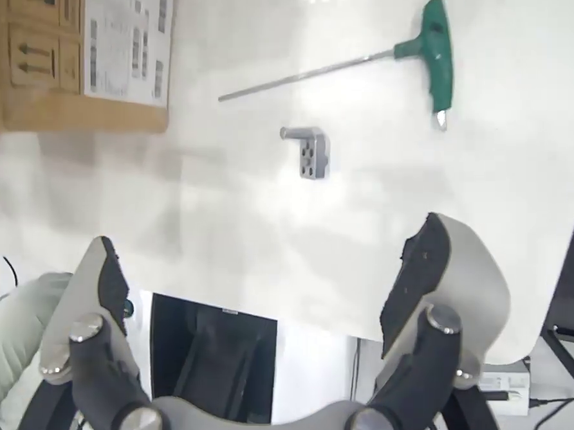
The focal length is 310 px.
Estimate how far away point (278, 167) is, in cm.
28.1
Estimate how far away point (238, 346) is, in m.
0.635
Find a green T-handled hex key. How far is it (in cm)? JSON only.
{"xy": [437, 54], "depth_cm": 20.5}
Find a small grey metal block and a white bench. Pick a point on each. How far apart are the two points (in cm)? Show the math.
Small grey metal block: pixel (313, 152), depth ~ 25.3 cm
White bench: pixel (245, 186), depth ~ 29.7 cm
Gap in the image plane ~ 6.4 cm
Depth gap = 29.7 - 25.3 = 4.4 cm
Total distance = sqrt(gap in the image plane**2 + depth gap**2) = sqrt(6.4**2 + 4.4**2) = 7.8 cm
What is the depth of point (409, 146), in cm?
23.9
